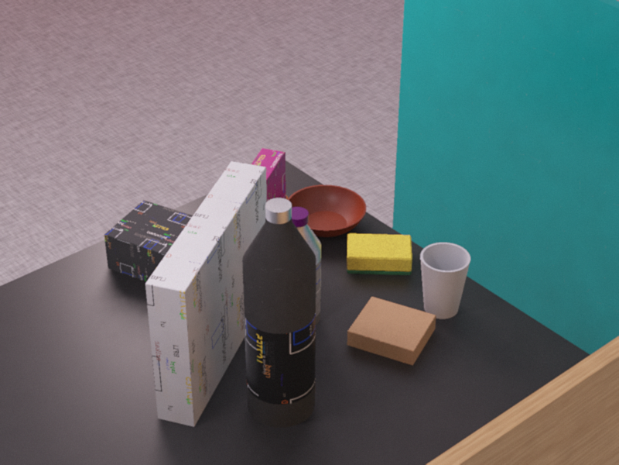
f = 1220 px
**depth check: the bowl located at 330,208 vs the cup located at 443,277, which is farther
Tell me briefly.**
Farther: the bowl

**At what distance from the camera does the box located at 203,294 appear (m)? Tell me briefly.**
Roughly 1.49 m.

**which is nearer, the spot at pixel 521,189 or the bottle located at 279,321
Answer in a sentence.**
It looks like the bottle located at 279,321 is nearer.

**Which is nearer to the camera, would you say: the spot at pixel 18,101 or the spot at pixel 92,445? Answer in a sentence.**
I'd say the spot at pixel 92,445.

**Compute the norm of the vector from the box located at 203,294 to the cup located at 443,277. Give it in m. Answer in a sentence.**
My estimate is 0.36 m.

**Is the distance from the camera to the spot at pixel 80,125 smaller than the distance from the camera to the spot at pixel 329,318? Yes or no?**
No.

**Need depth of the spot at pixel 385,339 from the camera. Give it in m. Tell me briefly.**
Somewhere near 1.65 m.

